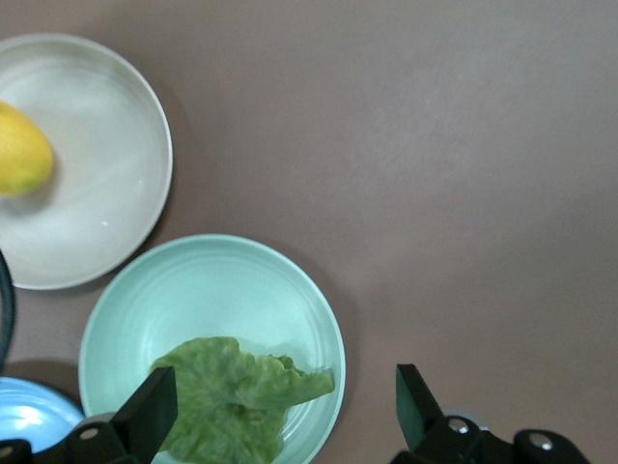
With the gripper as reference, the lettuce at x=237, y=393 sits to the left.
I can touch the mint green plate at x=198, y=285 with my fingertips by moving 7.4 centimetres to the left, 0.6 centimetres up and 12.3 centimetres forward.
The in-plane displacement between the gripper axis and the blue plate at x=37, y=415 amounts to 19.0 centimetres to the left and 8.6 centimetres down.
